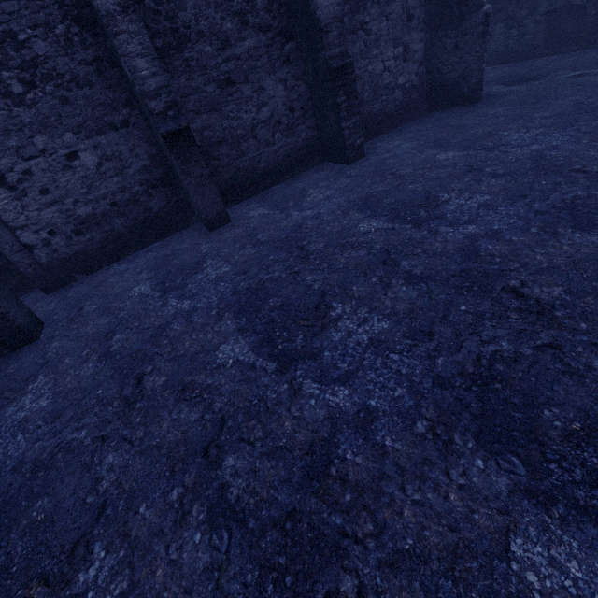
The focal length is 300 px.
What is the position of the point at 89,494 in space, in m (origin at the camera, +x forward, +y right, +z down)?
(2.90, -2.03, 1.90)

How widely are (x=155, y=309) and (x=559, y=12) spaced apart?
17.7 m

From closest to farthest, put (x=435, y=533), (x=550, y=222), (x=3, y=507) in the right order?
(x=435, y=533)
(x=3, y=507)
(x=550, y=222)

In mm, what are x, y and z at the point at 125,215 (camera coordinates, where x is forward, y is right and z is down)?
(7363, -4268, -2059)

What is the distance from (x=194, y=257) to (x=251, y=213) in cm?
201

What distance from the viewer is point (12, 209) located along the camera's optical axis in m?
6.32

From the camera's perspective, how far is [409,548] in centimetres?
196

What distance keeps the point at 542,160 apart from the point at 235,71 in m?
6.89

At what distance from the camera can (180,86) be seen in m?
6.81

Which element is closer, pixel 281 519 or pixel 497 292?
pixel 281 519

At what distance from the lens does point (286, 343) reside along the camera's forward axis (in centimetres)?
373

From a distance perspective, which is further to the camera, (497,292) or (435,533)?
(497,292)

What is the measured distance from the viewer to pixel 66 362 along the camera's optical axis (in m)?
4.79

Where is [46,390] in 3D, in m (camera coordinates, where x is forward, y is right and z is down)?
(4.37, -3.69, 1.33)

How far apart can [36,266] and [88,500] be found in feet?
20.9

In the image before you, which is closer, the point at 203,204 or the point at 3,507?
the point at 3,507

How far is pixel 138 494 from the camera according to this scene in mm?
2758

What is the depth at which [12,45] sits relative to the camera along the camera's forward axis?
5387mm

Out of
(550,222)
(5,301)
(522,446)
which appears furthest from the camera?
(5,301)

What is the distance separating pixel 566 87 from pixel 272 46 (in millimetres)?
8191

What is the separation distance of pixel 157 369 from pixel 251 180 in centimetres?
624

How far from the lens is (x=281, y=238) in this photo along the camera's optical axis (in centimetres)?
604

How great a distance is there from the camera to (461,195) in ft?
17.5
